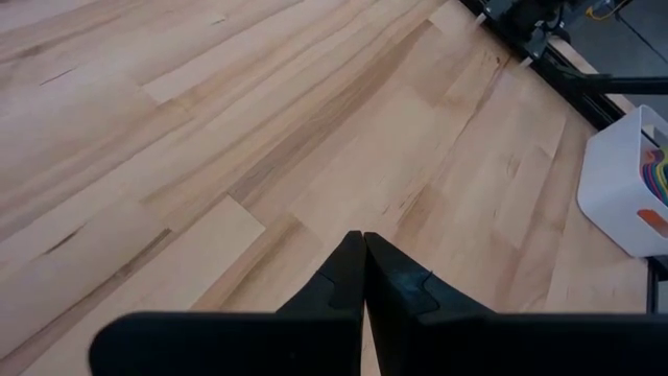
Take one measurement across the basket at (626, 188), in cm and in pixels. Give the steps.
True size ≈ 19.8 cm
Opposite edges: (622, 117), (622, 249)
Apparent size = 249 - 117 = 132 px
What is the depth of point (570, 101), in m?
0.58
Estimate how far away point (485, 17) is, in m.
0.56
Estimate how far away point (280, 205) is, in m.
0.29
